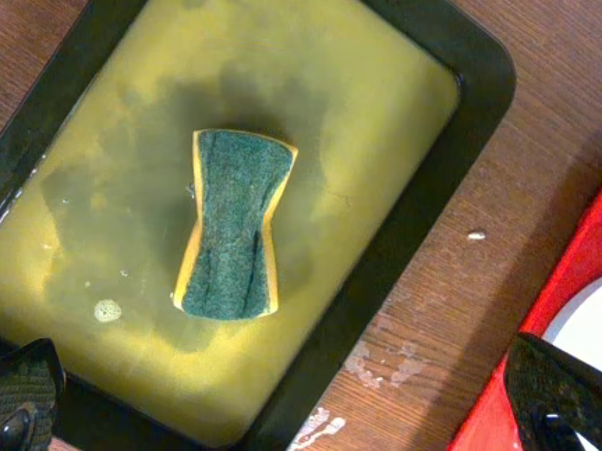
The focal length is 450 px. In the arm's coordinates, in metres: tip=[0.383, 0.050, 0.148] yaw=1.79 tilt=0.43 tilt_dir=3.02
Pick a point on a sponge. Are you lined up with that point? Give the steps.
Sponge: at (225, 291)
Where the gripper would land: (244, 258)
Error right in the image ≈ -0.010 m
Error up in the image ≈ -0.016 m
Image right, in the arm's axes = (cos(yaw), sin(yaw)) = (cos(1.79), sin(1.79)) = (-0.217, 0.976)
Image up, in the arm's axes = (-sin(yaw), cos(yaw)) = (-0.976, -0.217)
Move = error right × image right + error up × image up = -0.010 × (-0.217, 0.976) + (-0.016) × (-0.976, -0.217) = (0.018, -0.006) m
Target = tip + move = (0.383, 0.050) + (0.018, -0.006) = (0.401, 0.044) m
Length of the move = √(0.018² + (-0.006)²) = 0.019 m
Lined up (within 0.02 m)? 0.019 < 0.02, so yes
